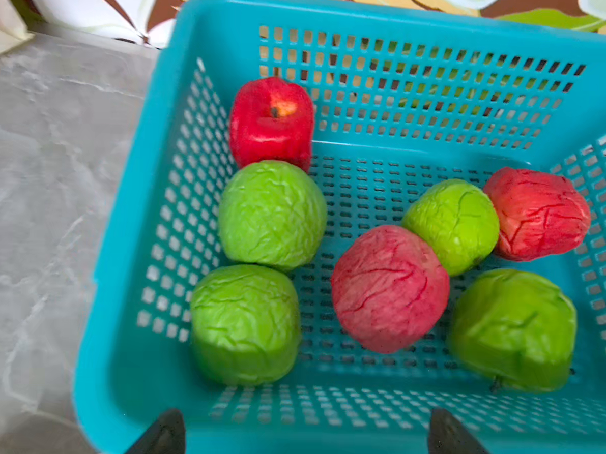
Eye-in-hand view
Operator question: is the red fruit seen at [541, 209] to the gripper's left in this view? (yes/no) no
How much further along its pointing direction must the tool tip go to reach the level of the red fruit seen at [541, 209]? 15.8 cm.
